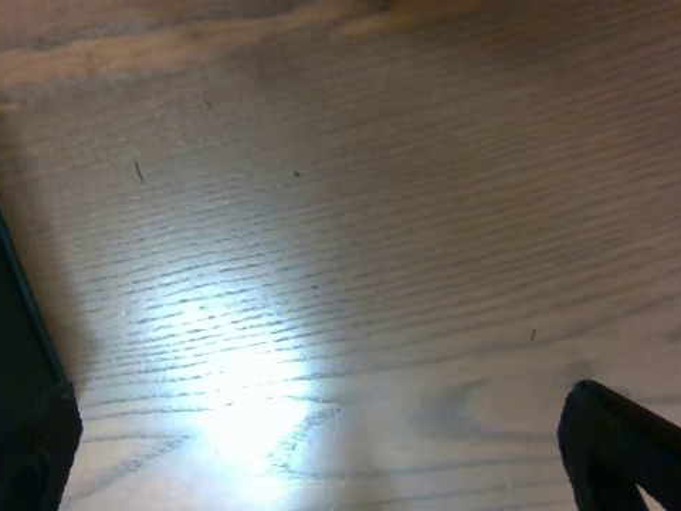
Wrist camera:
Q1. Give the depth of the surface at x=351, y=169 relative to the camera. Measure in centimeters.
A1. 21.2

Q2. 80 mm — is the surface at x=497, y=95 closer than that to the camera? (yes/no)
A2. No.

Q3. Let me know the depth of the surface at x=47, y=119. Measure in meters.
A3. 0.189

